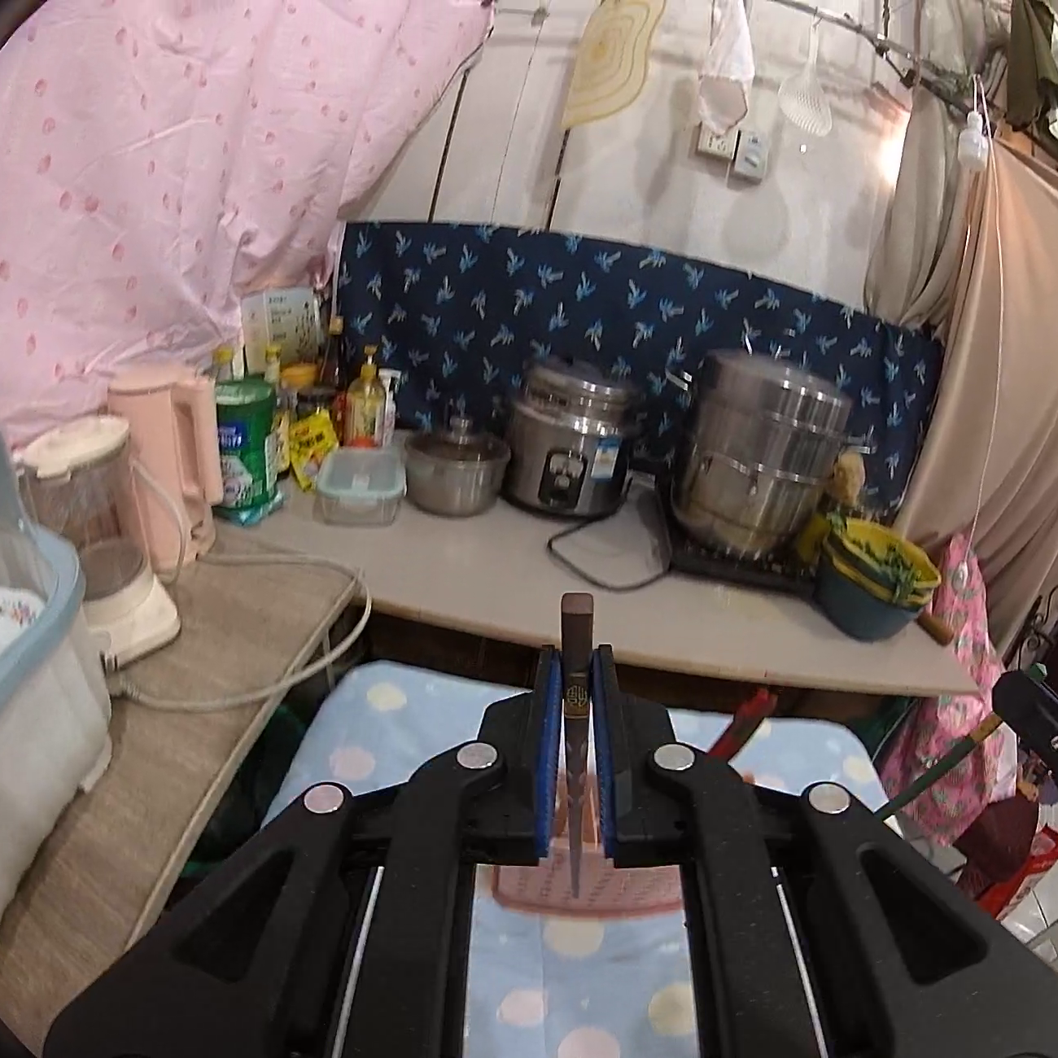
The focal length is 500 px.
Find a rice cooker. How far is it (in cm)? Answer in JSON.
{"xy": [572, 427], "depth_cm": 82.4}
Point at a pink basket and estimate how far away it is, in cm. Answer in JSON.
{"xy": [540, 890], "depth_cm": 31.2}
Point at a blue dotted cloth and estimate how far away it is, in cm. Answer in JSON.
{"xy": [378, 718], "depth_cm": 48.9}
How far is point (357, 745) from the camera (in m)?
0.446
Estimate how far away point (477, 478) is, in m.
0.829
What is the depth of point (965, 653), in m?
0.787
